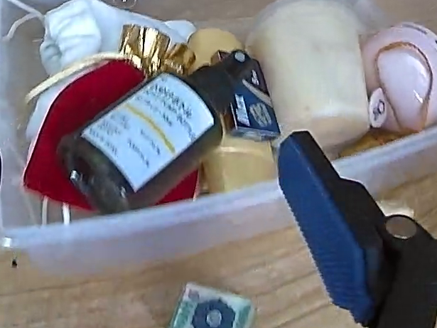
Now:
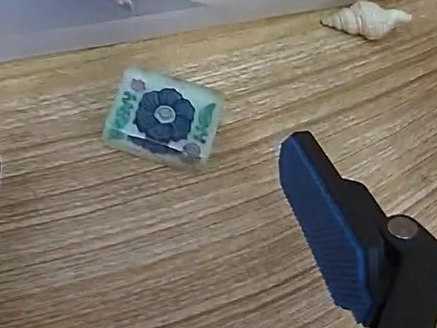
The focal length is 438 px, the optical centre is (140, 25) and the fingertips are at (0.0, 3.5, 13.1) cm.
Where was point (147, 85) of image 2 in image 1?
[201, 296]
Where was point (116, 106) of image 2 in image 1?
[177, 312]
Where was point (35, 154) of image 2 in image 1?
out of view
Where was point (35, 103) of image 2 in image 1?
[112, 303]
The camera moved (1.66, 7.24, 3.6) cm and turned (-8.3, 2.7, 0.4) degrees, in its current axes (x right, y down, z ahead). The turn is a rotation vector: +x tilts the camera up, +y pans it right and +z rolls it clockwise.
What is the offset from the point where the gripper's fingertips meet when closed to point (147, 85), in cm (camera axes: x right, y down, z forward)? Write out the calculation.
Same point in image 1: (201, 296)
Lens distortion: too large to triangulate
Estimated depth ≈ 14.1 cm
Right of the camera = (x − centre x) × depth / focal length = (147 − 140) × 14.1 / 438 = 0.2 cm
Down from the camera = (y − centre y) × depth / focal length = (85 − 25) × 14.1 / 438 = 1.9 cm
From the fingertips = (right, down, depth) − fingertips = (0.2, 1.9, 14.1) − (0.0, 3.5, 13.1) = (0.2, -1.6, 1.0) cm
Between the fingers? maybe
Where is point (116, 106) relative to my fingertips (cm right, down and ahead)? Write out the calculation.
Same point in image 1: (177, 312)
Lens distortion: too large to triangulate
Estimated depth ≈ 13.6 cm
Right of the camera = (x − centre x) × depth / focal length = (116 − 140) × 13.6 / 438 = -0.7 cm
Down from the camera = (y − centre y) × depth / focal length = (106 − 25) × 13.6 / 438 = 2.5 cm
From the fingertips = (right, down, depth) − fingertips = (-0.7, 2.5, 13.6) − (0.0, 3.5, 13.1) = (-0.7, -1.0, 0.5) cm
Between the fingers? maybe
